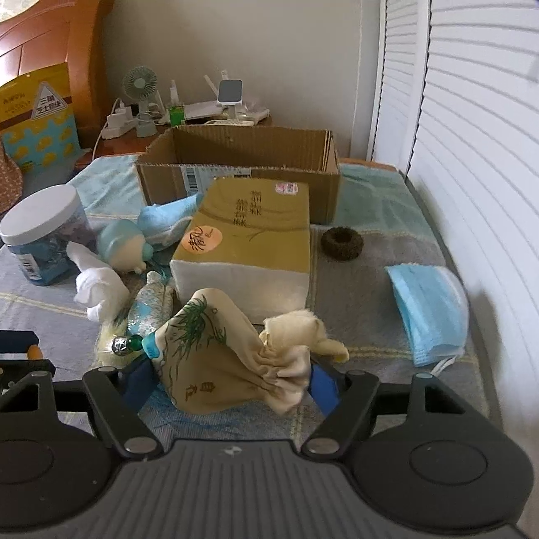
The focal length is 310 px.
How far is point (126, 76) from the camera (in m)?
0.68
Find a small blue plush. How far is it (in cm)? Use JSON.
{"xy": [122, 248], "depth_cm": 26.5}
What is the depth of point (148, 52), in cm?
79.9
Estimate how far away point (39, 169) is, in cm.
76.1
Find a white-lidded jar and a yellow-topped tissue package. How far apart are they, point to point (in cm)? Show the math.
White-lidded jar: pixel (37, 229), depth ≈ 24.7 cm
Yellow-topped tissue package: pixel (244, 244), depth ≈ 21.5 cm
Difference in the image plane ≈ 19.5 cm
Depth difference = 24.7 - 21.5 = 3.2 cm
Straight-line distance = sqrt(difference in the image plane^2 + depth difference^2) = sqrt(19.5^2 + 3.2^2) = 19.8 cm
